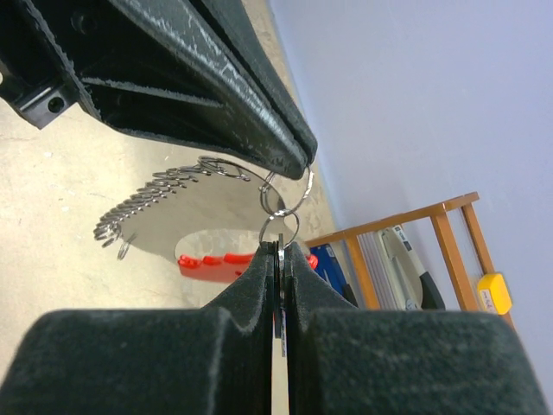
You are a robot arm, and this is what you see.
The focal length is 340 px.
The distance from the spot at pixel (518, 268) to the keys @ (281, 259) is 0.542 m.
The range from the camera to the keys @ (281, 259) is 0.118 m.
Of the pair the spot at pixel (114, 181) and the spot at pixel (343, 176), the one farther out is the spot at pixel (343, 176).
The z-distance from the camera to the spot at pixel (288, 17) is 0.767 m.
